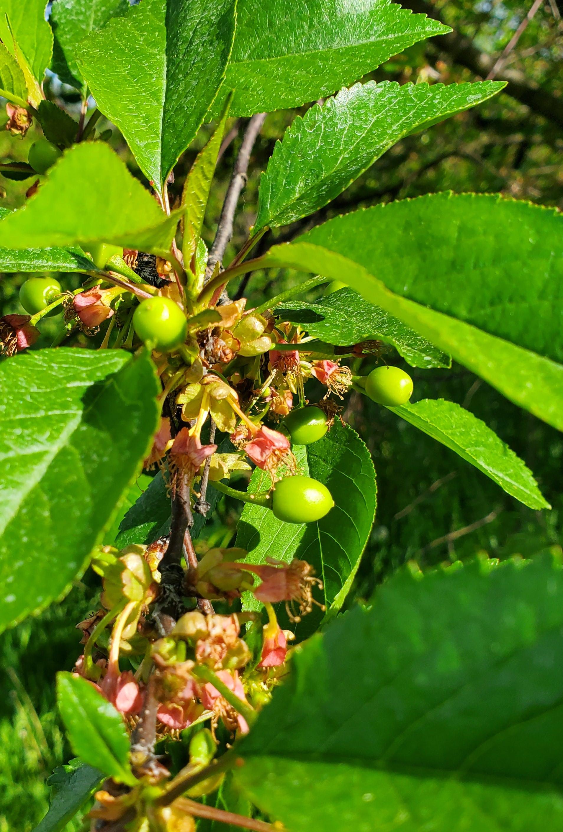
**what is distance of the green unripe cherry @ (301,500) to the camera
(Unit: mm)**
About 188 millimetres

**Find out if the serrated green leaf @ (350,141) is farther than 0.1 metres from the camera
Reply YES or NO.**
YES

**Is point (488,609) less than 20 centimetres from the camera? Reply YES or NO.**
YES

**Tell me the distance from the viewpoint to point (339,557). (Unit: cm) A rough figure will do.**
About 22 centimetres

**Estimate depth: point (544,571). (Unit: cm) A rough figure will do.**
About 14 centimetres

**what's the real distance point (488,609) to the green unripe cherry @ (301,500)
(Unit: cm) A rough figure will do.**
About 6 centimetres

